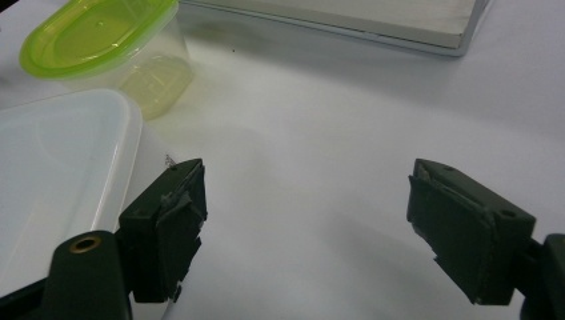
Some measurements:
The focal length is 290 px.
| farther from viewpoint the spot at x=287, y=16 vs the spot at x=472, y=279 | spot at x=287, y=16 |
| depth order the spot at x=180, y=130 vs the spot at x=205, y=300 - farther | spot at x=180, y=130 |
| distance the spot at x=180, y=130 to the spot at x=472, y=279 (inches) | 7.3 |
